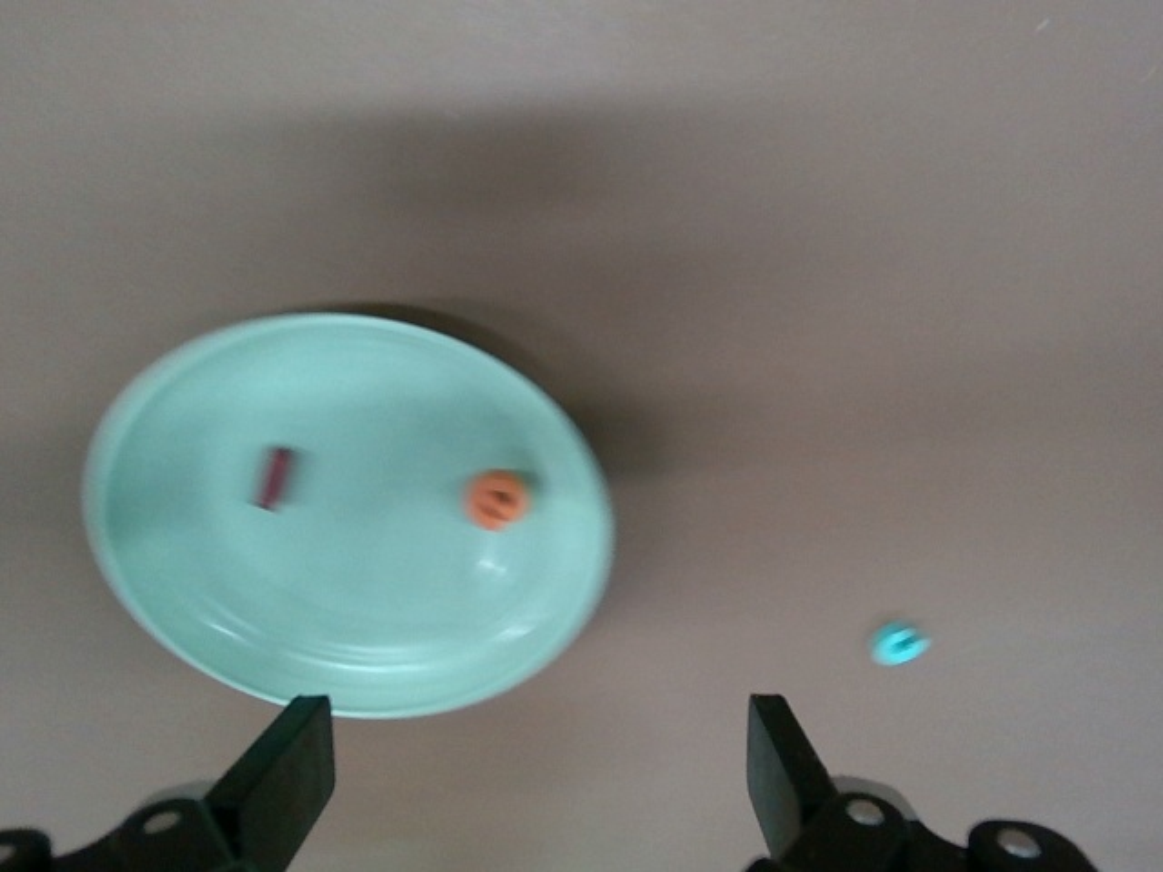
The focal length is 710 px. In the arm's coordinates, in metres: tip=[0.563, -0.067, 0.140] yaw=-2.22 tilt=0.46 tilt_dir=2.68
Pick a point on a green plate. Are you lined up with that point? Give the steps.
Green plate: pixel (360, 591)
Spot straight below the gripper: (527, 425)
Offset right in the image ≈ -0.081 m
Offset up in the image ≈ -0.084 m
Image right, in the arm's axes = (cos(yaw), sin(yaw)) = (cos(-2.22), sin(-2.22)) = (-0.605, -0.797)
Image up, in the arm's axes = (-sin(yaw), cos(yaw)) = (0.797, -0.605)
Move = offset right × image right + offset up × image up = -0.081 × (-0.605, -0.797) + (-0.084) × (0.797, -0.605) = (-0.018, 0.115) m
Target = tip + move = (0.563, -0.067) + (-0.018, 0.115) = (0.545, 0.048) m
Length of the move = √((-0.018)² + 0.115²) = 0.116 m
Lined up (within 0.02 m)? 0.116 ≥ 0.02, so no
